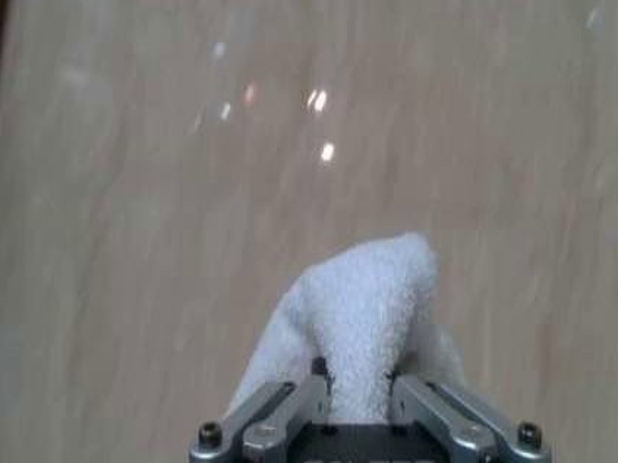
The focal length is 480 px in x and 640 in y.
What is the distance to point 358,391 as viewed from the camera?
0.625 feet

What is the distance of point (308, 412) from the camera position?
0.564 feet

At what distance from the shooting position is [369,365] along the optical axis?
0.638 feet

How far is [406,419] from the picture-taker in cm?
17.6

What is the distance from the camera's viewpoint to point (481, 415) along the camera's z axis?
16.1 centimetres

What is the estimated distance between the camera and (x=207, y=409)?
1.125 feet

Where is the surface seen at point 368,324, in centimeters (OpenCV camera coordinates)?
(2.5, 2.9, 20.2)

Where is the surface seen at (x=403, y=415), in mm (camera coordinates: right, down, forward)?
(36, 52, 179)

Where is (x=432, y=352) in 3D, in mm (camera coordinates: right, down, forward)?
(58, 42, 219)

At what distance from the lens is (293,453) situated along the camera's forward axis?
0.15 metres

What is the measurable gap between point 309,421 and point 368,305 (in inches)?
1.99

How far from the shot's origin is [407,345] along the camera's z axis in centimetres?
20.9

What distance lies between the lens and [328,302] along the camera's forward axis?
0.707 ft
